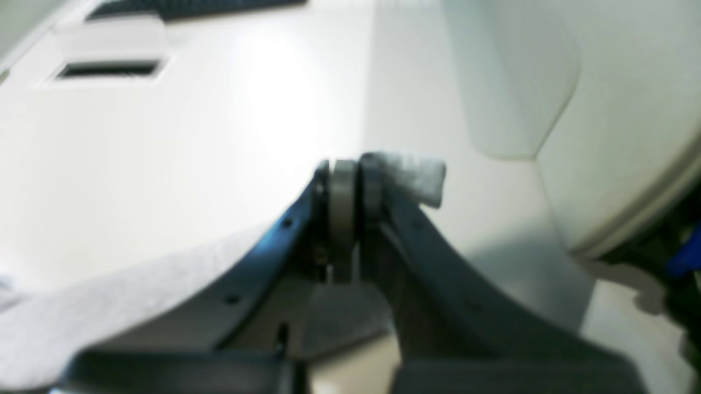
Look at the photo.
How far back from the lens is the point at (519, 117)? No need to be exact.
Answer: Estimated at 35 cm.
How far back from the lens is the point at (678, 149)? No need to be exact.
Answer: Estimated at 15 cm.
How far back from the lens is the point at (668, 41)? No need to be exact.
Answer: Estimated at 16 cm.
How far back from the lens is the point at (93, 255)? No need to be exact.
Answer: Estimated at 29 cm.
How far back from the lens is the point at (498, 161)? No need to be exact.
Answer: Estimated at 31 cm.
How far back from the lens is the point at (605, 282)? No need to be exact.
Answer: Estimated at 23 cm.
